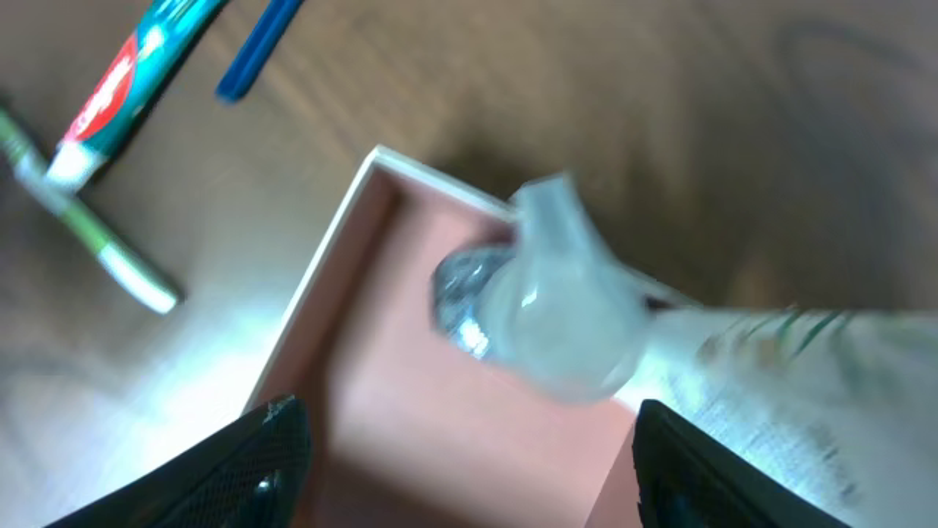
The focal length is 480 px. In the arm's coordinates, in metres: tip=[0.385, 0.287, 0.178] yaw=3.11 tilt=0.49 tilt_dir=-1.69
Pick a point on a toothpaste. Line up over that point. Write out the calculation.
Toothpaste: pixel (173, 21)
Spot straight below the gripper: (452, 341)
Gap right in the image ~ -0.158 m
Gap up in the image ~ 0.181 m
Image right, in the arm's axes = (cos(yaw), sin(yaw)) = (cos(3.11), sin(3.11)) = (-1.000, 0.032)
Image up, in the arm's axes = (-sin(yaw), cos(yaw)) = (-0.032, -1.000)
Move = gap right * image right + gap up * image up = -0.158 * (-1.000, 0.032) + 0.181 * (-0.032, -1.000) = (0.152, -0.186) m
Goal = tip + move = (0.385, 0.287) + (0.152, -0.186) = (0.537, 0.101) m
Length of the move = sqrt(0.152**2 + (-0.186)**2) = 0.240 m
Lined up before the move (within 0.02 m)? 0.240 >= 0.02, so no
